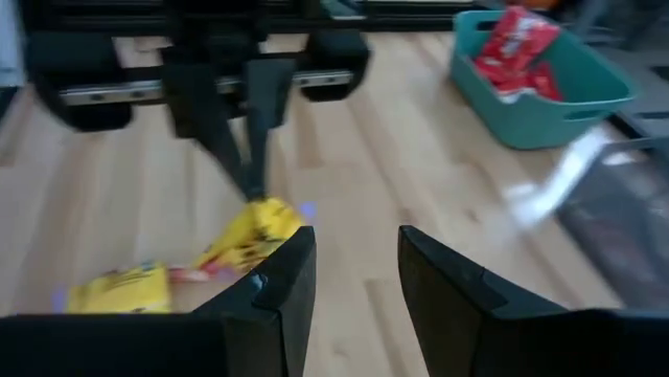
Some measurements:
measured fingertip distance to the small yellow packet located at column 131, row 291 ... 0.203 m
